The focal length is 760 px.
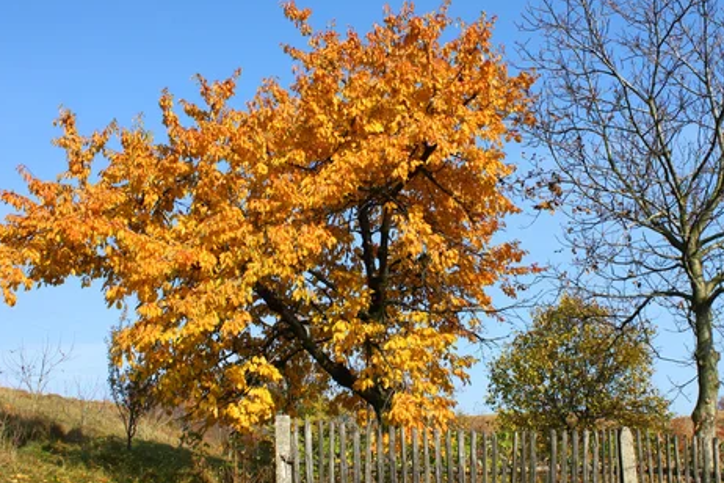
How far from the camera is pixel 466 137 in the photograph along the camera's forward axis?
43.0ft

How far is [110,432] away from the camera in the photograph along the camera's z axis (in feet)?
65.1

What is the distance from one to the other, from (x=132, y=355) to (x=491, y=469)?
627cm

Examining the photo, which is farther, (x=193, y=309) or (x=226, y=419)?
(x=226, y=419)

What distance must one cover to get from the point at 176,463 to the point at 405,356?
690 cm

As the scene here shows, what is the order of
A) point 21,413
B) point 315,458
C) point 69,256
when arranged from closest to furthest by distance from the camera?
point 315,458
point 69,256
point 21,413

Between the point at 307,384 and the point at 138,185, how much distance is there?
5532 mm

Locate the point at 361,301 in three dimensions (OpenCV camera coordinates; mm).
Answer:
(-11, 1103, 13876)

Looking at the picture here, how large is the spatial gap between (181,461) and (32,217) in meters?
7.00

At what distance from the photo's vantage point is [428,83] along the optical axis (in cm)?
1371

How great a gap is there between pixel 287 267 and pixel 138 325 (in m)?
2.65

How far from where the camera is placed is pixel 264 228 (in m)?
13.1

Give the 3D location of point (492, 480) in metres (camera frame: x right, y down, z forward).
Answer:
(1.90, 3.48, 10.91)

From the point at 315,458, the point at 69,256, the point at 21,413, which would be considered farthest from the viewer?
the point at 21,413

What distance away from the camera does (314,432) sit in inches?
471

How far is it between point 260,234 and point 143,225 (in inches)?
103

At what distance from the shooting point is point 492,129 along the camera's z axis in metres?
13.8

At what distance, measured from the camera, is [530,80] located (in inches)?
590

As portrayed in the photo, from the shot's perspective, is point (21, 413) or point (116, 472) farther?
point (21, 413)

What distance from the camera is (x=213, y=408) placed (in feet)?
43.7

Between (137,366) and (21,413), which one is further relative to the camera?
(21,413)

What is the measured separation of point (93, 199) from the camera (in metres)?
13.2

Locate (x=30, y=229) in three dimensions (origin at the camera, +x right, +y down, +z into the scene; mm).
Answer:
(-5578, -198, 13091)
